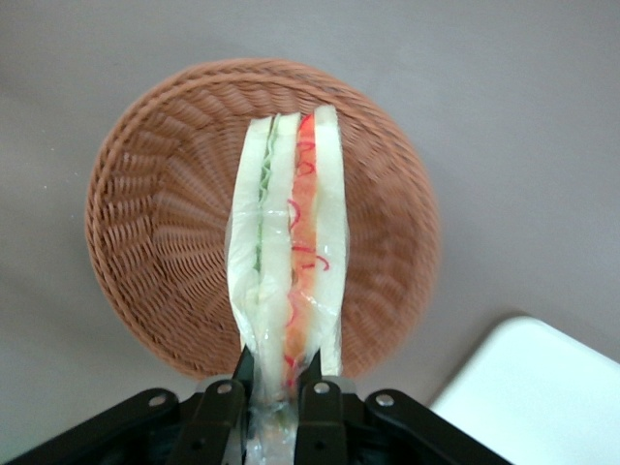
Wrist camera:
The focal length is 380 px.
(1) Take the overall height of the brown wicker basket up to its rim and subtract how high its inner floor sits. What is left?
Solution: 46 millimetres
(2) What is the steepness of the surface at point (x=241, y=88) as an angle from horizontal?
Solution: 62 degrees
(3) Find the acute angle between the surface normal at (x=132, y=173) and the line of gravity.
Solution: 62 degrees
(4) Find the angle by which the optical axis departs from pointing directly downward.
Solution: 17 degrees
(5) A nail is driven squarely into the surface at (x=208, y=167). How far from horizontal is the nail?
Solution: 83 degrees
